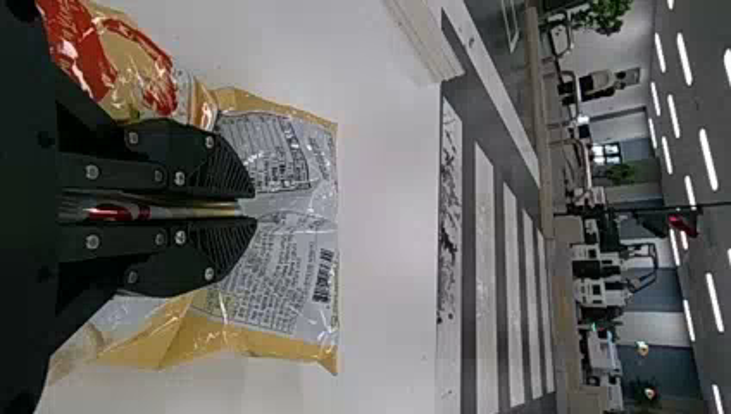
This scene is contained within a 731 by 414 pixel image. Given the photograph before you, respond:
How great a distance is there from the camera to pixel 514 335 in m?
3.789

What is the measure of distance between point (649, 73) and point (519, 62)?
6225mm

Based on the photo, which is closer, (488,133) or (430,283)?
(430,283)

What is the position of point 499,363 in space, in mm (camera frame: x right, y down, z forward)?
(1108, 1370, 3234)

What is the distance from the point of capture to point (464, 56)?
343.4cm

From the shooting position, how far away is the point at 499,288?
3.506 metres

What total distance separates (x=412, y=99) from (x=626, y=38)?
11360mm

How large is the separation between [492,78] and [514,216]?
1608 mm

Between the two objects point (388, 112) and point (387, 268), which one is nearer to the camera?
point (387, 268)

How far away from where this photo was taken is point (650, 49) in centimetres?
927.3

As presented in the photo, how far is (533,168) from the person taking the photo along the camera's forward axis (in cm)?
593.6

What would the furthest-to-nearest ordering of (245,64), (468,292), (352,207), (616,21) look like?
(616,21), (468,292), (352,207), (245,64)

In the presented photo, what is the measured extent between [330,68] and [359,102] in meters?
0.054

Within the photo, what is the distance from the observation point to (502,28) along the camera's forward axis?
5.113 metres

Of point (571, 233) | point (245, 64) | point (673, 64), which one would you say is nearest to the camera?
point (245, 64)

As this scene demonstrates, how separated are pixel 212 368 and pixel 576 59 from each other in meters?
11.570

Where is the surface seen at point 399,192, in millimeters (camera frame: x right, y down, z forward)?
(34, -16, 466)

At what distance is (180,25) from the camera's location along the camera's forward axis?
0.837 feet

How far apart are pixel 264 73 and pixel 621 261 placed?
10.365 meters

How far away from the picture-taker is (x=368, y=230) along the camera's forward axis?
0.400 m

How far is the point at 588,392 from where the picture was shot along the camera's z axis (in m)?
5.774

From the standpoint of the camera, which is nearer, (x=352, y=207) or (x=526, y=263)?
(x=352, y=207)

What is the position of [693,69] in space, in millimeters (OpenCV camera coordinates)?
(6261, -2633, 7215)
